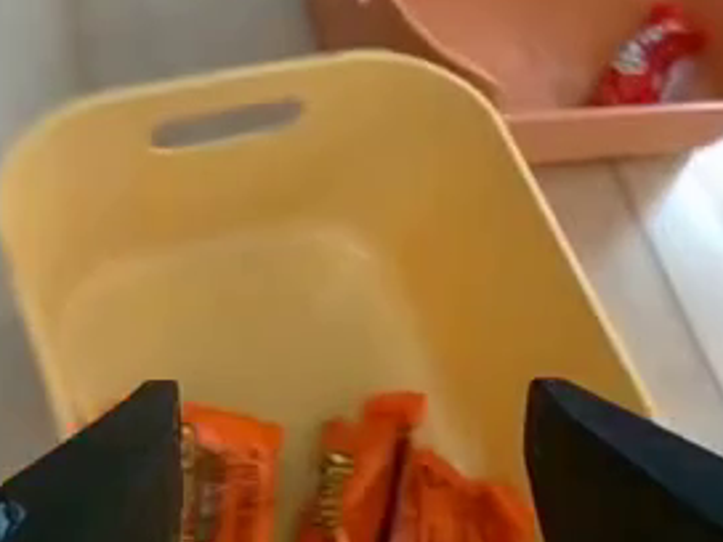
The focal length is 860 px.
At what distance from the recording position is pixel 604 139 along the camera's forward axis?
0.342 m

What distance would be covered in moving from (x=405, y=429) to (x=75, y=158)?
0.123 metres

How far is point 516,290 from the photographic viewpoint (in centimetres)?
25.8

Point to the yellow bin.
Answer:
(245, 123)

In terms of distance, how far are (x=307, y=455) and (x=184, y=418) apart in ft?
0.151

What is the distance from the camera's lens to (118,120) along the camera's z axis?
0.731 feet

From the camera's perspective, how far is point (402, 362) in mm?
297

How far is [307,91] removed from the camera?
251mm

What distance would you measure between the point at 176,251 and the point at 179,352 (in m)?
0.035

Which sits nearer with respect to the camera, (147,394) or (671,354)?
(147,394)

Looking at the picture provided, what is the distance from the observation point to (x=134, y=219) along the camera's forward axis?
26.3 cm

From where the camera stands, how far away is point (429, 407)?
291 mm

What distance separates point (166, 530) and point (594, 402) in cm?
5.0

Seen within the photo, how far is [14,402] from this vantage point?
0.829 feet

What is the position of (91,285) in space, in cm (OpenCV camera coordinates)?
(-8.6, 0.5, 27.0)

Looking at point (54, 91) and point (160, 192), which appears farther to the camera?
point (54, 91)

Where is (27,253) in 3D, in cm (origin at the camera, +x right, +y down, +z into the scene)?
(-8.7, -0.5, 21.9)

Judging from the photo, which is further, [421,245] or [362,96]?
[421,245]
